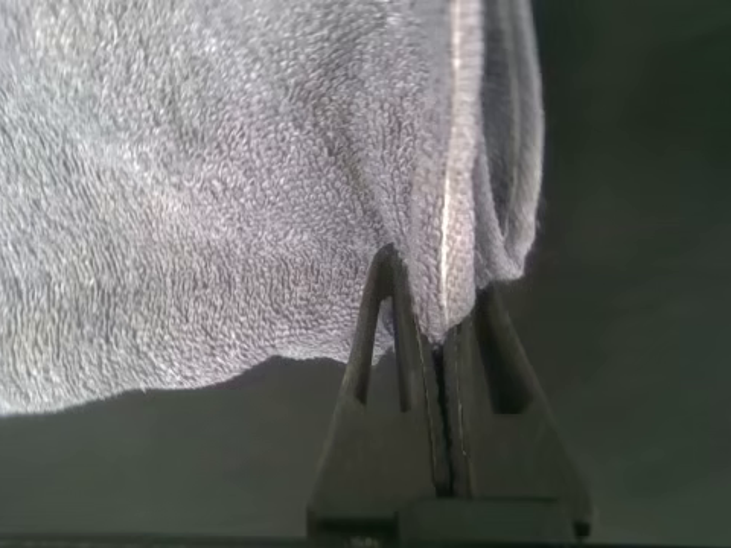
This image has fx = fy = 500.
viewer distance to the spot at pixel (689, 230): 14.7 centimetres.
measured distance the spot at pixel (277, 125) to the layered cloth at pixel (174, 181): 3.7 centimetres.
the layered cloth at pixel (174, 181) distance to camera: 15.3 centimetres.
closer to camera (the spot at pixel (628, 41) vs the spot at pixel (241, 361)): The spot at pixel (628, 41).
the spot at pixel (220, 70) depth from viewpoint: 14.2 centimetres.
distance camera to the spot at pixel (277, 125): 14.7 centimetres.
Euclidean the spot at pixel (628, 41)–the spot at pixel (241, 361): 15.1 centimetres.
